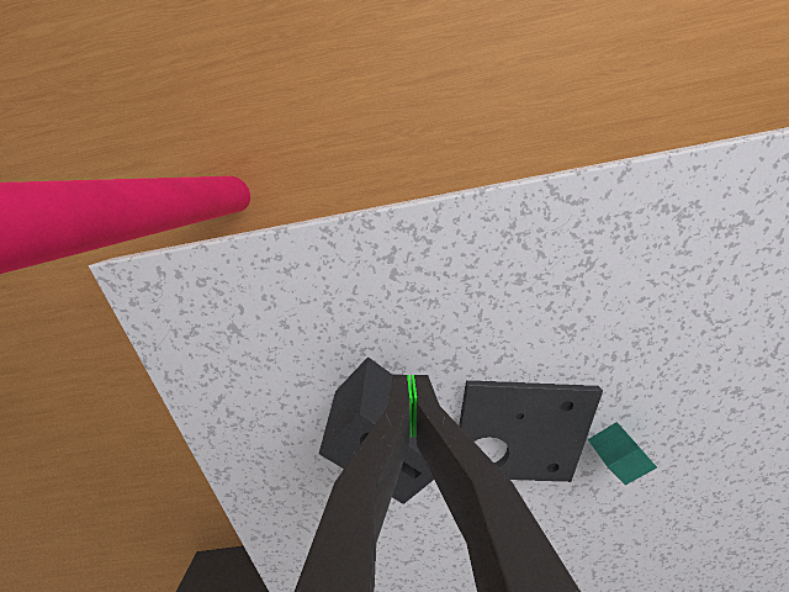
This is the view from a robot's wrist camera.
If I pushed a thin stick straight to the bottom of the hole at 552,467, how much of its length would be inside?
5 millimeters
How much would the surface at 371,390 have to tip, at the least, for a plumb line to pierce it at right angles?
90°
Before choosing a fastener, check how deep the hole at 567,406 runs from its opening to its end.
5 millimeters
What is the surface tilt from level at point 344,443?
0°
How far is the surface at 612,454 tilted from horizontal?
89°
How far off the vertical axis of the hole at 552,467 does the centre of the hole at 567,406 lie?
83 millimeters
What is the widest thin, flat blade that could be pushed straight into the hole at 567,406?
13 millimeters
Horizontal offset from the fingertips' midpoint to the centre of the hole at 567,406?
200 millimeters
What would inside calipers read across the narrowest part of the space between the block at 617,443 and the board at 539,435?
7 millimeters
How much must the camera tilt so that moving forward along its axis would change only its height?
21°
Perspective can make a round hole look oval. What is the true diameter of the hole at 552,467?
13 millimeters
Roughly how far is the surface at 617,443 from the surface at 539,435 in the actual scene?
73 millimeters
